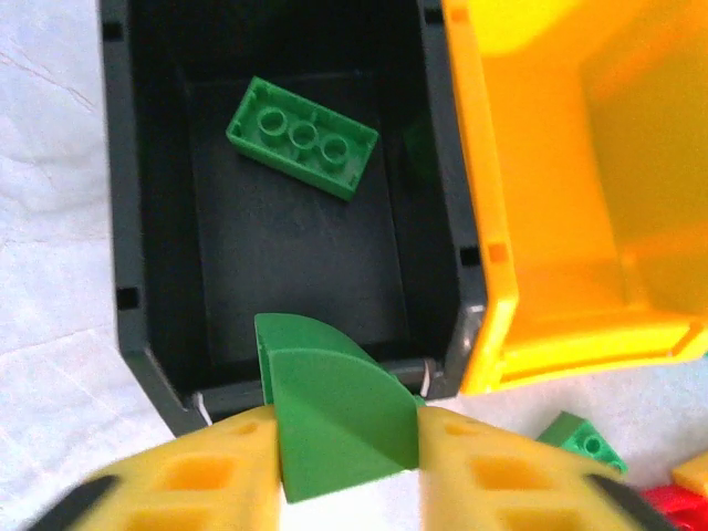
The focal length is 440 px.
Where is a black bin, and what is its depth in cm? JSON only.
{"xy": [225, 240], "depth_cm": 21.5}
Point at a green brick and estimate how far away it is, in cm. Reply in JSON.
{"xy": [279, 127], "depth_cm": 20.7}
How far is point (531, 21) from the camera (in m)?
0.216
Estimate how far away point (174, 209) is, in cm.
18.0
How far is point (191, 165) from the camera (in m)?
0.217
